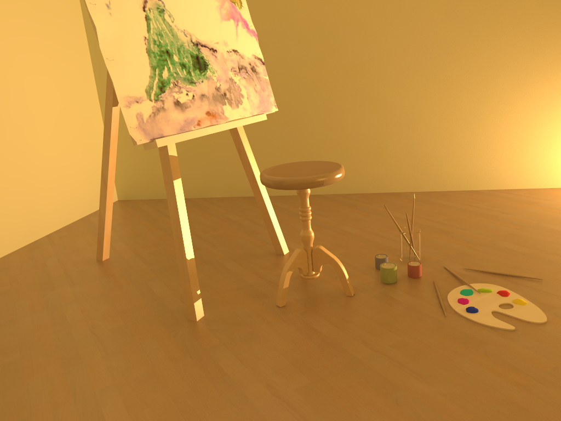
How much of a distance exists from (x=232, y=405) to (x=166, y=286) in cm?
99

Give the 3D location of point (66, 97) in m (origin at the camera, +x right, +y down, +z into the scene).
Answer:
(-1.58, -0.84, 3.59)

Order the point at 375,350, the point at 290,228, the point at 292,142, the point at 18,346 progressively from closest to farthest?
1. the point at 375,350
2. the point at 18,346
3. the point at 290,228
4. the point at 292,142

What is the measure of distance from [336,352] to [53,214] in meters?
2.57

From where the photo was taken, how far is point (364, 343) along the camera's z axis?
1.70 m

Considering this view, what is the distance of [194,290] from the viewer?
1978 mm

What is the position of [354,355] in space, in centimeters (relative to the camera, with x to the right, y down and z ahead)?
(25, 49, 164)

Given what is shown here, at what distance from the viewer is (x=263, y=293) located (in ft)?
7.11

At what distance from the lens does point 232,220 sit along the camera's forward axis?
3.30 m

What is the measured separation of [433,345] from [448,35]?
2.32 meters

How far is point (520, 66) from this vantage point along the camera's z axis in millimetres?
3159

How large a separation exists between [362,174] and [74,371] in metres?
2.48

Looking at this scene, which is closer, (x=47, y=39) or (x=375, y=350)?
(x=375, y=350)

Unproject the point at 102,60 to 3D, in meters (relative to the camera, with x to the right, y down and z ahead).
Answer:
(-1.42, -1.19, 3.86)

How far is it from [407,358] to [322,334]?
325 mm

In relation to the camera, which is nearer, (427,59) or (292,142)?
(427,59)

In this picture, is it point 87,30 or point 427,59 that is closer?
point 427,59

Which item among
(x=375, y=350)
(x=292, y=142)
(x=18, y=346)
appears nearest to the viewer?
(x=375, y=350)

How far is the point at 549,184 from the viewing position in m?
3.32

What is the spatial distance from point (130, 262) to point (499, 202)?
2.31 meters

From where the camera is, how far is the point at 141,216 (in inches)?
142

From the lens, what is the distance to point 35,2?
130 inches

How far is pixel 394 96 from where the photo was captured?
11.2 ft
